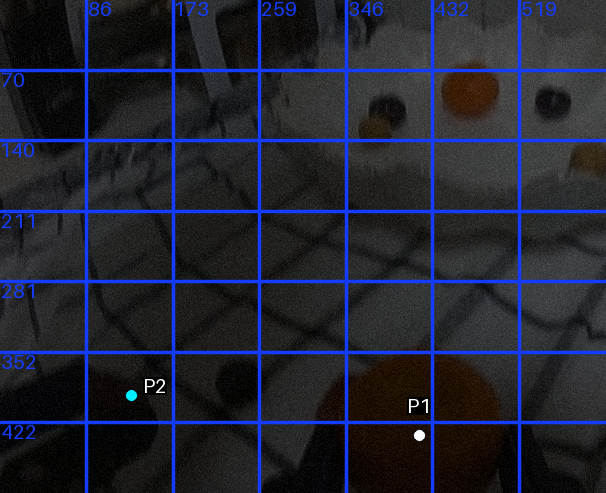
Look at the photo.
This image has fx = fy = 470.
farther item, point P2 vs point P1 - point P2
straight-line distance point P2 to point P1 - 0.094 m
